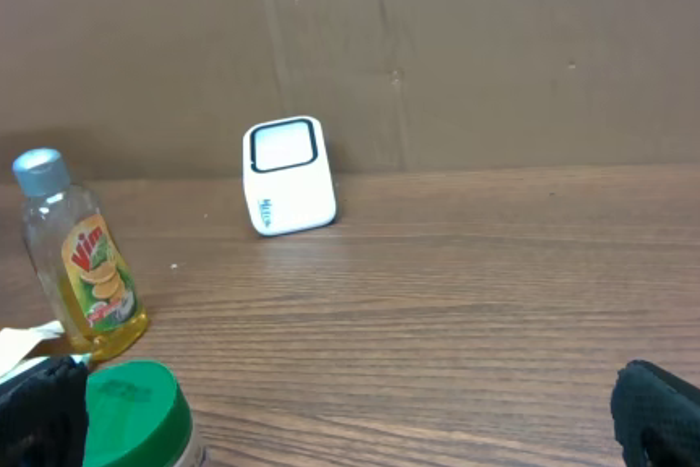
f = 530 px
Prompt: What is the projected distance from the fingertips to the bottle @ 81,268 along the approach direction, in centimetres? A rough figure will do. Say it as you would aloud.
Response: twenty-five centimetres

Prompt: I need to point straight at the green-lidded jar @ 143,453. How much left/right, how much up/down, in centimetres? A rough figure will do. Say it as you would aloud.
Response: left by ten centimetres and down by twelve centimetres

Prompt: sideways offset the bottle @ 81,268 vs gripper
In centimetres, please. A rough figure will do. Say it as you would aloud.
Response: left by twenty-one centimetres

